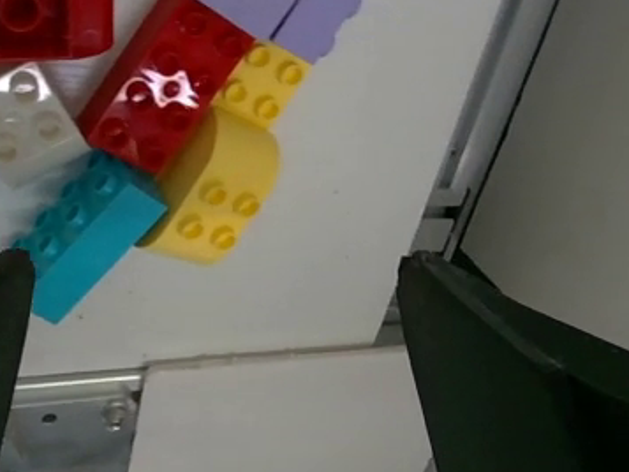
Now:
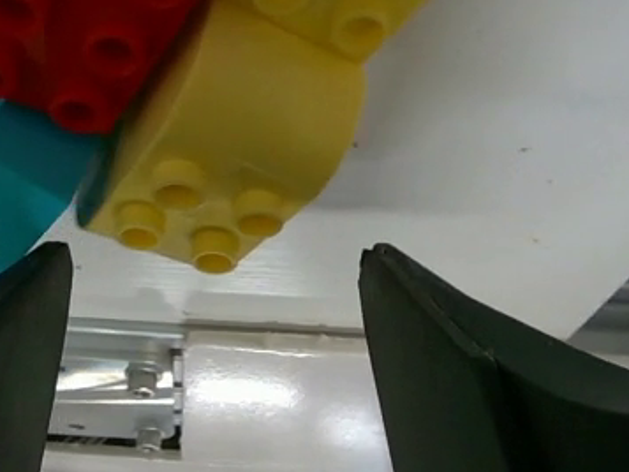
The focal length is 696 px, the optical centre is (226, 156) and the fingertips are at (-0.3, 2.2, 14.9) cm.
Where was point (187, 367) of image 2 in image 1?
[144, 399]
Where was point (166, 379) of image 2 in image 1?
[128, 417]
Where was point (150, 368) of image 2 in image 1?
[121, 406]
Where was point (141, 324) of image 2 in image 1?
[114, 371]
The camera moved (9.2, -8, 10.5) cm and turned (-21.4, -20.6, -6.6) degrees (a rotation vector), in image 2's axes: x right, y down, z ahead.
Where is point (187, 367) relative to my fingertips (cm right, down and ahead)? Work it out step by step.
Same point in image 1: (144, 399)
Lens distortion: small
Without the rotation = (144, 399) rotated by (21.4, 20.6, 6.6) degrees = (386, 134)
Shift in y = 134 − 367 = -233 px
Pixels from centre = 134 − 156 = -22 px
Depth = (focal length × move down − pixels from centre × move ahead) ÷ shift = (696 × (-8) − (-22) × 10.5) ÷ (-233) = (-5568 − (-231)) ÷ (-233) = -5337 ÷ (-233) = 22.9 cm
Right of the camera = (x − centre x) × depth ÷ focal length = (187 − 226) × 22.9 ÷ 696 = -1.3 cm
Down from the camera = (y − centre y) × depth ÷ focal length = (367 − 156) × 22.9 ÷ 696 = 6.9 cm
From the fingertips = (right, down, depth) − fingertips = (-1.3, 6.9, 22.9) − (-0.3, 2.2, 14.9) = (-1.0, 4.7, 8.0) cm
If I closed now, would that point be between the fingertips? no
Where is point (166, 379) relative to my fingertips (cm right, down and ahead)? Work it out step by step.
Same point in image 1: (128, 417)
Lens distortion: small
Without the rotation = (128, 417) rotated by (21.4, 20.6, 6.6) degrees = (369, 147)
Shift in y = 147 − 379 = -232 px
Pixels from centre = 147 − 156 = -9 px
Depth = (focal length × move down − pixels from centre × move ahead) ÷ shift = (696 × (-8) − (-9) × 10.5) ÷ (-232) = (-5568 − (-94.5)) ÷ (-232) = -5473.5 ÷ (-232) = 23.6 cm
Right of the camera = (x − centre x) × depth ÷ focal length = (166 − 226) × 23.6 ÷ 696 = -2.0 cm
Down from the camera = (y − centre y) × depth ÷ focal length = (379 − 156) × 23.6 ÷ 696 = 7.6 cm
From the fingertips = (right, down, depth) − fingertips = (-2.0, 7.6, 23.6) − (-0.3, 2.2, 14.9) = (-1.7, 5.4, 8.7) cm
If I closed now, would that point be between the fingertips? no
